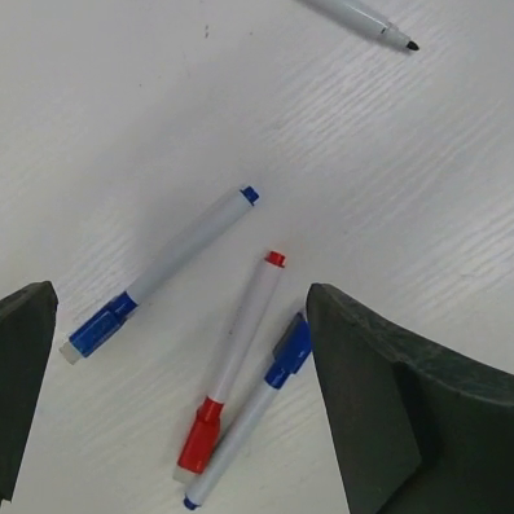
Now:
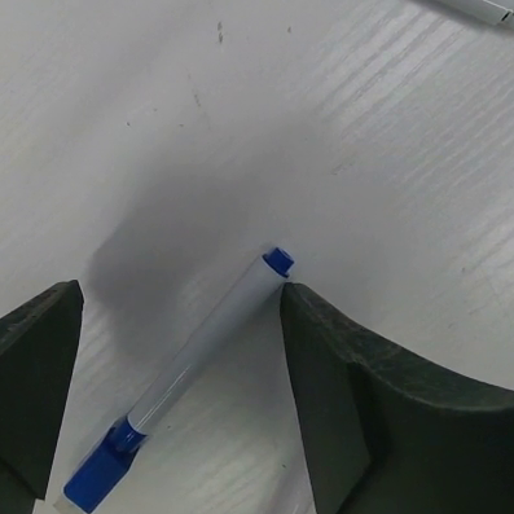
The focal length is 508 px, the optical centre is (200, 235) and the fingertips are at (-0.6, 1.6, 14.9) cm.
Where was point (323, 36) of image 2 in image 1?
[273, 39]
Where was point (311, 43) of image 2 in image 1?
[266, 43]
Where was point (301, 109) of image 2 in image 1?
[257, 85]
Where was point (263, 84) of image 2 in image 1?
[233, 67]
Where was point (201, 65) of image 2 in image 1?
[193, 51]
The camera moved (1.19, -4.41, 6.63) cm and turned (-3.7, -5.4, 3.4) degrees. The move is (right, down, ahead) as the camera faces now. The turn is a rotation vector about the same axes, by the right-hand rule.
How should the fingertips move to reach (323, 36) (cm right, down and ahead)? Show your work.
Match in image 1: (273, 39)
Lens distortion: small
Corrected for the turn = (273, 39) rotated by (3.7, 5.4, -3.4) degrees = (312, -9)
Shift in y = -9 − 36 = -45 px
Pixels from centre = -9 − 235 = -244 px
Depth = (focal length × move down − pixels from centre × move ahead) ÷ shift = (508 × (-4.41) − (-244) × 6.63) ÷ (-45) = (-2240.28 − (-1617.72)) ÷ (-45) = -622.56 ÷ (-45) = 13.8 cm
Right of the camera = (x − centre x) × depth ÷ focal length = (323 − 200) × 13.8 ÷ 508 = 3.3 cm
Down from the camera = (y − centre y) × depth ÷ focal length = (36 − 235) × 13.8 ÷ 508 = -5.4 cm
From the fingertips = (right, down, depth) − fingertips = (3.3, -5.4, 13.8) − (-0.6, 1.6, 14.9) = (3.9, -7.0, -1.1) cm
Between the fingers? no
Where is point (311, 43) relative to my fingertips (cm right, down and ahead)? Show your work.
Match in image 1: (266, 43)
Lens distortion: small
Corrected for the turn = (266, 43) rotated by (3.7, 5.4, -3.4) degrees = (305, -4)
Shift in y = -4 − 43 = -47 px
Pixels from centre = -4 − 235 = -239 px
Depth = (focal length × move down − pixels from centre × move ahead) ÷ shift = (508 × (-4.41) − (-239) × 6.63) ÷ (-47) = (-2240.28 − (-1584.57)) ÷ (-47) = -655.71 ÷ (-47) = 14.0 cm
Right of the camera = (x − centre x) × depth ÷ focal length = (311 − 200) × 14.0 ÷ 508 = 3.1 cm
Down from the camera = (y − centre y) × depth ÷ focal length = (43 − 235) × 14.0 ÷ 508 = -5.3 cm
From the fingertips = (right, down, depth) − fingertips = (3.1, -5.3, 14.0) − (-0.6, 1.6, 14.9) = (3.7, -6.9, -0.9) cm
Between the fingers? no
